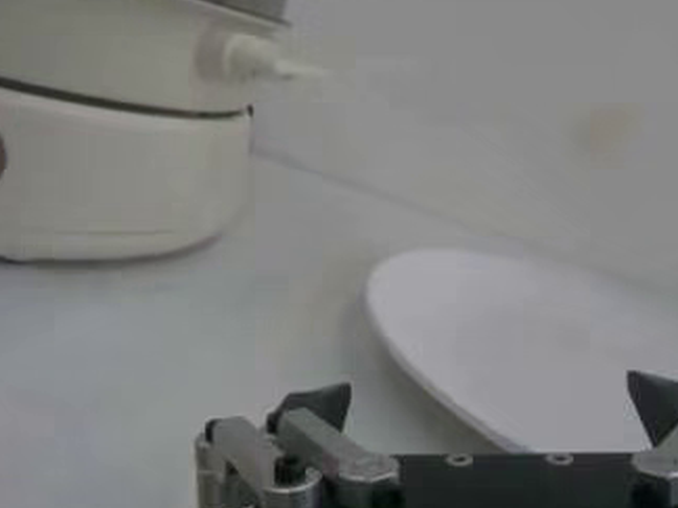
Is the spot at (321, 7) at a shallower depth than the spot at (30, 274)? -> No.
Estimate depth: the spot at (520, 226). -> It's about 71.6 cm away.
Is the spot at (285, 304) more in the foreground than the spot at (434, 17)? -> Yes.
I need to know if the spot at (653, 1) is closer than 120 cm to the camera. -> Yes.
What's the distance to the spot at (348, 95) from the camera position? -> I'd say 71.8 cm.
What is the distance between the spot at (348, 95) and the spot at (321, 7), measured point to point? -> It's about 9.1 cm.
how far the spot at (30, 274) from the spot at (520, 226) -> Just about 48.8 cm.
